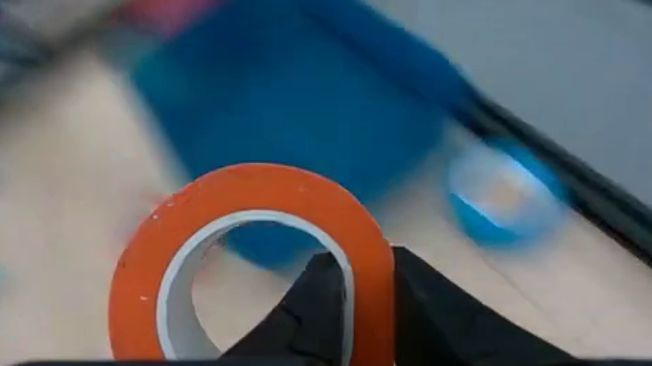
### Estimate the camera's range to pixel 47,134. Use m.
~0.510 m

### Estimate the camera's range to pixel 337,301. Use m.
~0.077 m

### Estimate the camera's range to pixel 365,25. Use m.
~0.391 m

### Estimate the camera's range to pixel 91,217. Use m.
~0.418 m

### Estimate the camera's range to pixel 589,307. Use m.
~0.260 m

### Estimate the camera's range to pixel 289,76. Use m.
~0.442 m

